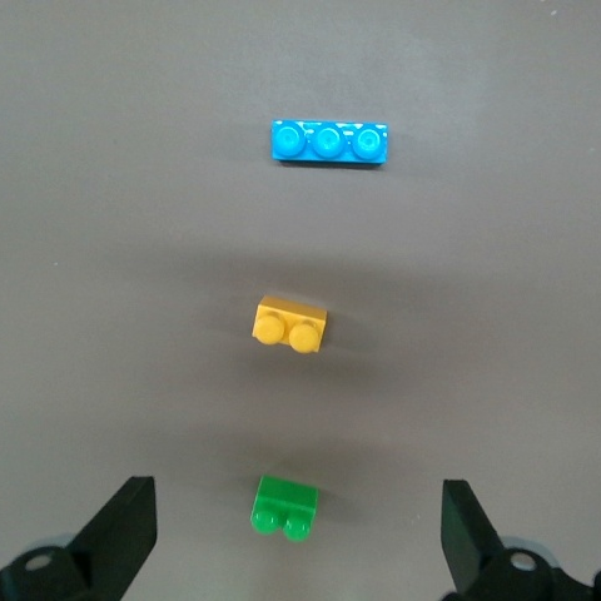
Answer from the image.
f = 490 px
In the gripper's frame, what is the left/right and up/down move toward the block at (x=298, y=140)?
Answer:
left by 1.7 cm and up by 17.4 cm
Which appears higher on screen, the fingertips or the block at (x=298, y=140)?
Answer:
the block at (x=298, y=140)
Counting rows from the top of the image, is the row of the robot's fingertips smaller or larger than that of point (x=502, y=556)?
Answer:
smaller
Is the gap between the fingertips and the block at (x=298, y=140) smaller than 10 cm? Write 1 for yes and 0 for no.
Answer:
0
